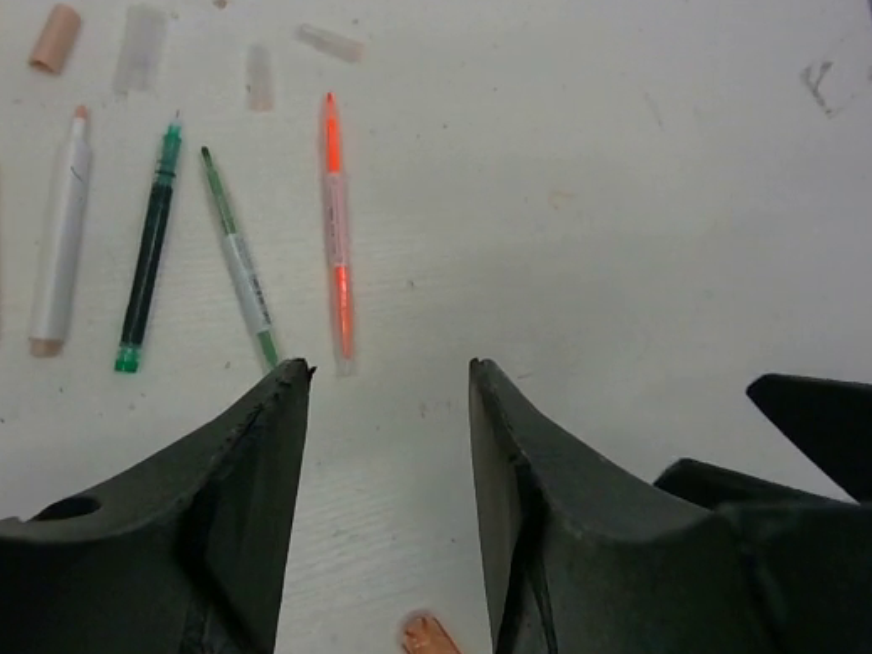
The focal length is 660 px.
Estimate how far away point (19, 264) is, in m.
0.28
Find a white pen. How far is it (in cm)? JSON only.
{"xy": [59, 251], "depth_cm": 27.8}
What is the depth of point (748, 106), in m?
0.47
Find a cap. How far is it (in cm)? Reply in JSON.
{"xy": [47, 58], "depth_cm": 28.6}
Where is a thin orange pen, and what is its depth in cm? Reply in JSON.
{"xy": [335, 205], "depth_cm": 33.4}
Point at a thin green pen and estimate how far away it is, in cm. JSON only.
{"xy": [239, 259], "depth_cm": 31.0}
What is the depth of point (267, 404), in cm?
11.4
